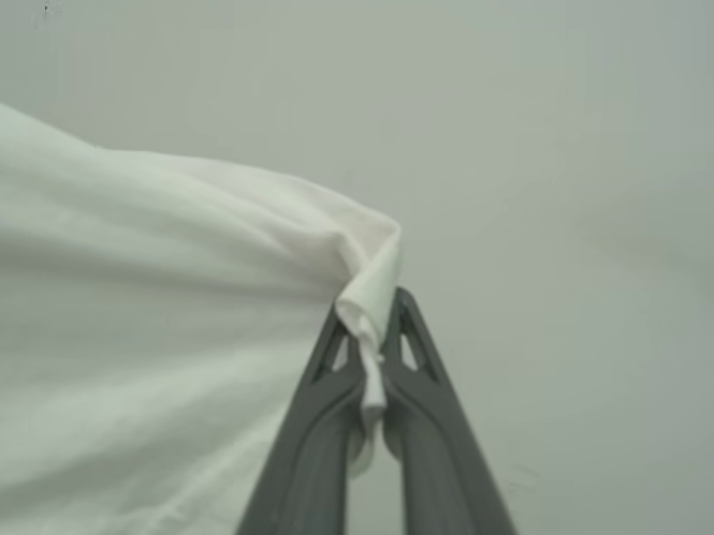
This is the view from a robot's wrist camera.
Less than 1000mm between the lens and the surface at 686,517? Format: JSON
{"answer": true}

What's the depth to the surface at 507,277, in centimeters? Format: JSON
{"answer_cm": 58.4}

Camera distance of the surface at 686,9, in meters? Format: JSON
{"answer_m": 0.515}

